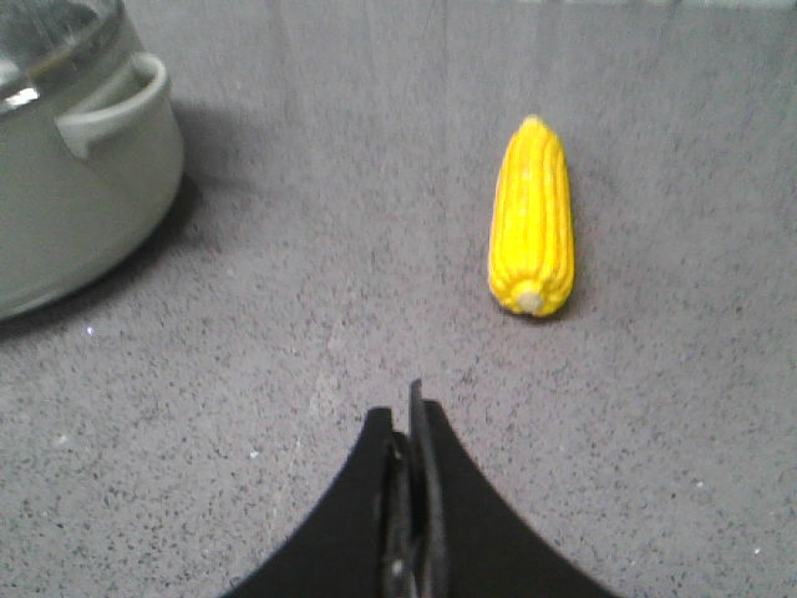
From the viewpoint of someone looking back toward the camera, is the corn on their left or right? left
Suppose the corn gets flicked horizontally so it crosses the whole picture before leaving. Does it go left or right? left
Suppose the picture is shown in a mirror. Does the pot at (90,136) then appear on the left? no
